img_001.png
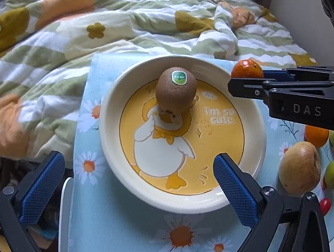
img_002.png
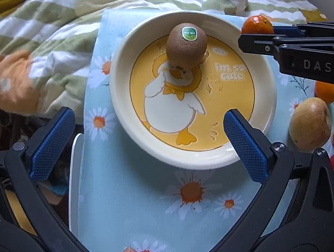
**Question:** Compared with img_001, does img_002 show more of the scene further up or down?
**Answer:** Down.

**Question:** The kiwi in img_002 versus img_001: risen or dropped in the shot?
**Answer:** Risen.

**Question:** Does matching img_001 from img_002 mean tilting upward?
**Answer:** Yes.

